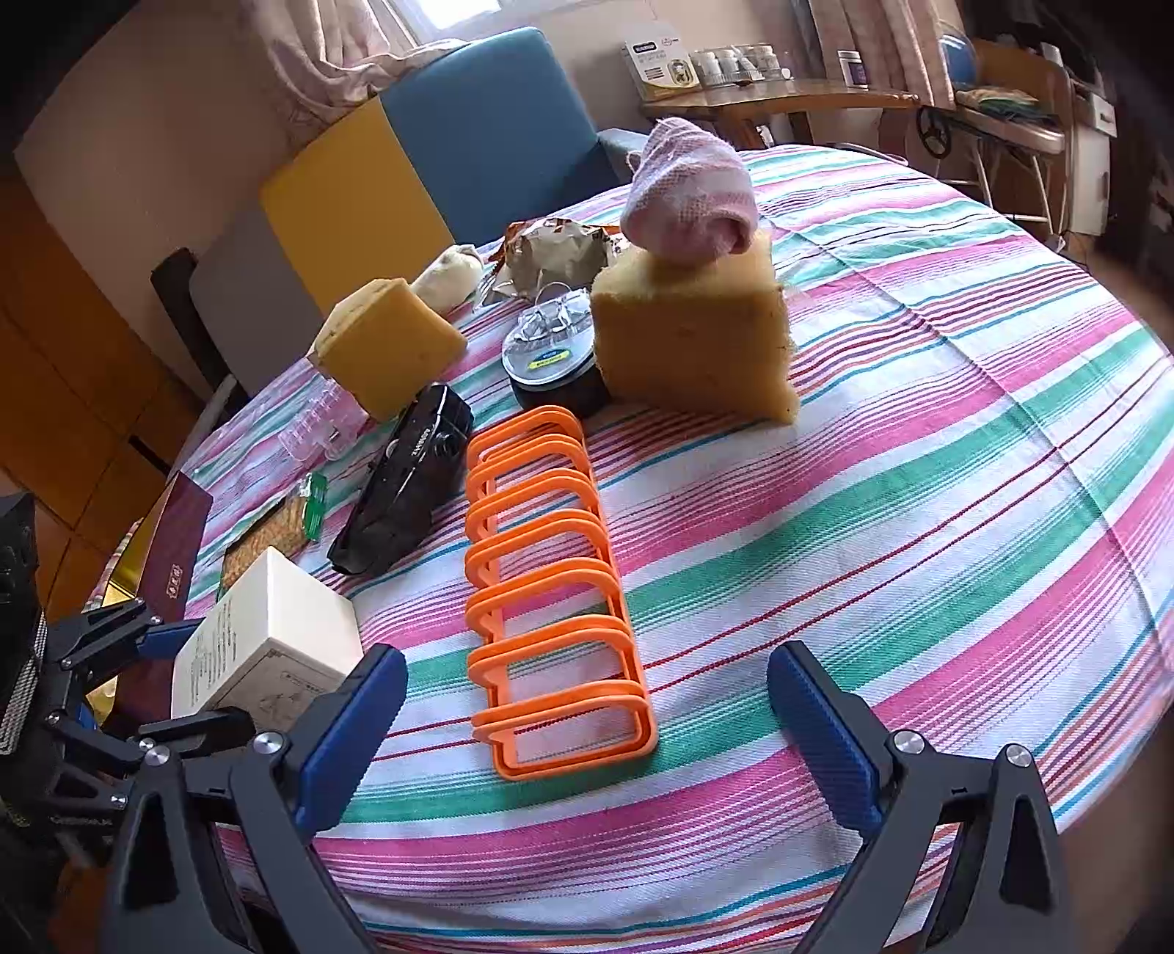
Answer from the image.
**If you faced the camera, which of your ears, right or left, would be farther from the white carton at pixel (x=279, y=643)?**
left

**Turning the picture 90 degrees anticlockwise into portrait, which half would hold the sponge at pixel (x=381, y=343), the bottom or top?**
bottom

